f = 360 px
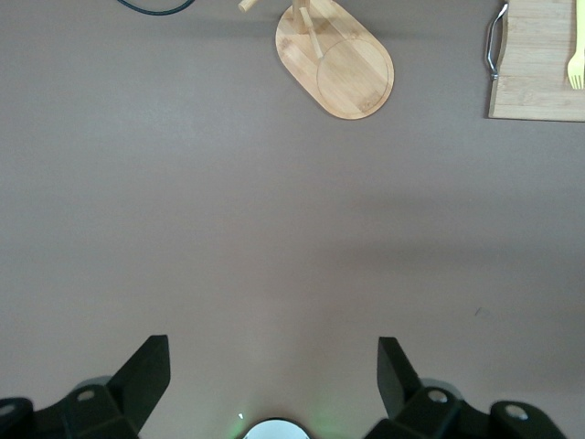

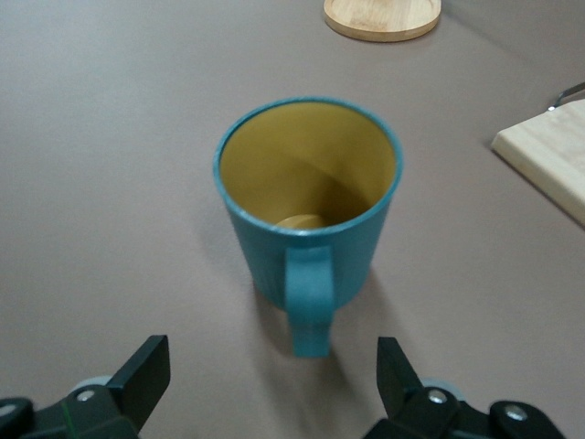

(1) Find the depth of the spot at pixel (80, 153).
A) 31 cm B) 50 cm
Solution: A)
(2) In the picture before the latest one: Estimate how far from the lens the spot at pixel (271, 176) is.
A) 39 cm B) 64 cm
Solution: B)
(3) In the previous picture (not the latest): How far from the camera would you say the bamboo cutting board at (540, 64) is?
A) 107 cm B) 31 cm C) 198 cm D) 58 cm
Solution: D)
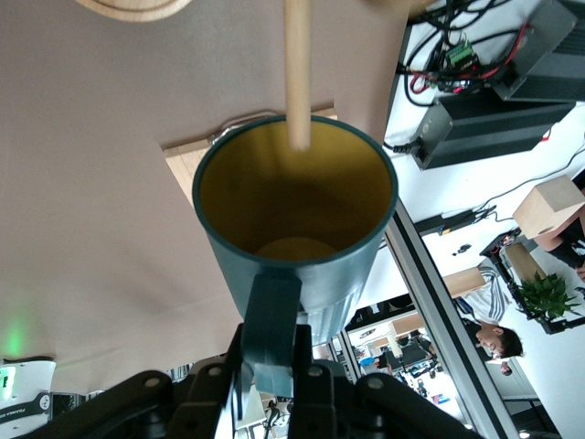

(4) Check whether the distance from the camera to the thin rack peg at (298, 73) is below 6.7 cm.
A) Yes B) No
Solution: B)
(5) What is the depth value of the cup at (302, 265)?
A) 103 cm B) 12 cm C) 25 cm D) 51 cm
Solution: B)
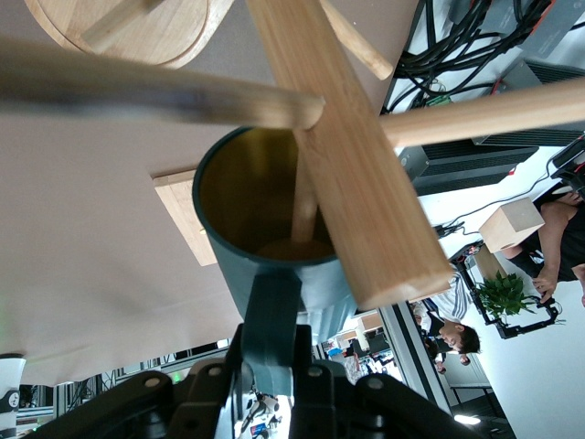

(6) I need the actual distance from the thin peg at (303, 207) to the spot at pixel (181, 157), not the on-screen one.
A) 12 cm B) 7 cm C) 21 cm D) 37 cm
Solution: D)
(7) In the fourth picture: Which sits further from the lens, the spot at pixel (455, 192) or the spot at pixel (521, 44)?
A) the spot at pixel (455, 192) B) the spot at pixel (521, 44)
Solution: A)
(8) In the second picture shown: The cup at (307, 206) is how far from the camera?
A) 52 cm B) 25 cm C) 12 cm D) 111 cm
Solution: B)
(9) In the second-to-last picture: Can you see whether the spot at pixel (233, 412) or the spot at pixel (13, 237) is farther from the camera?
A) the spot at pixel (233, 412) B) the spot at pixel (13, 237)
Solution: B)
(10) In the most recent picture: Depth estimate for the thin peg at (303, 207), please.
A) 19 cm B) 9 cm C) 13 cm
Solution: C)
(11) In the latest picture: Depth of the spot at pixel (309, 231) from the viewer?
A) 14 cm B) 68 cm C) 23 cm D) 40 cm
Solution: A)
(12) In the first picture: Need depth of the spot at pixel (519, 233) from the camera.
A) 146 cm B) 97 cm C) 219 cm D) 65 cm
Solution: D)
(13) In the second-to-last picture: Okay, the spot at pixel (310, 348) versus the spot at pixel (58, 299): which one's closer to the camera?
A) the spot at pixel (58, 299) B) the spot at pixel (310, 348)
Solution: B)
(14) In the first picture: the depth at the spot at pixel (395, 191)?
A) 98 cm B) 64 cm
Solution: B)
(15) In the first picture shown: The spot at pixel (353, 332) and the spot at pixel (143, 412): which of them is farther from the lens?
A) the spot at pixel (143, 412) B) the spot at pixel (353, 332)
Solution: B)
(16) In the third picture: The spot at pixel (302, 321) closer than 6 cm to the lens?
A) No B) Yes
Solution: A)
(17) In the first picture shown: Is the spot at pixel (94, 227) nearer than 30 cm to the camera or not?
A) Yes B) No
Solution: B)
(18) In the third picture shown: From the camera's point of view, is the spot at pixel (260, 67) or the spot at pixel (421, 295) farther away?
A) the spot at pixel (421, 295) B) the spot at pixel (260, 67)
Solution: A)
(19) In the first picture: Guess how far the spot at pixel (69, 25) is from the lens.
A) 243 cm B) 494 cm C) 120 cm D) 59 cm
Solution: D)
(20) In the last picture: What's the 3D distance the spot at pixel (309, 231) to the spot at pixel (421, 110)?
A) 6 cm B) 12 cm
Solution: A)
